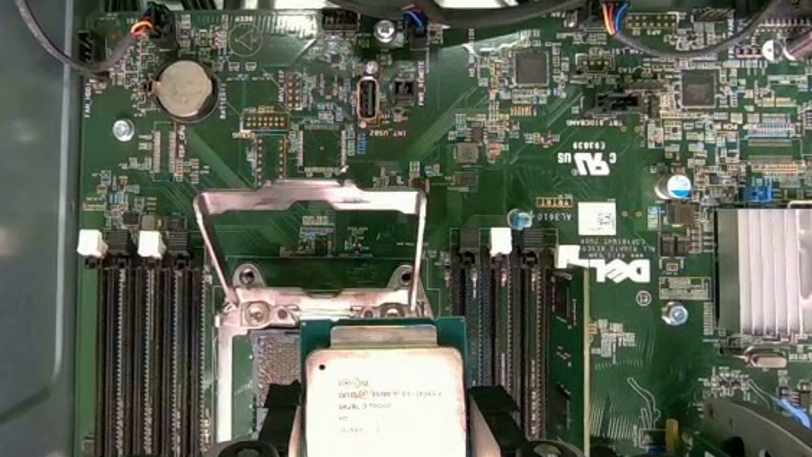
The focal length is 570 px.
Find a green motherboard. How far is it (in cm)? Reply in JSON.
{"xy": [573, 165], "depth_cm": 19.9}
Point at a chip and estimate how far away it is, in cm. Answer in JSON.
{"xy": [698, 82], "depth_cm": 19.8}
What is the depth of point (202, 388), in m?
0.200
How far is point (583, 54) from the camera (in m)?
0.201
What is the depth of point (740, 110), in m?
0.198
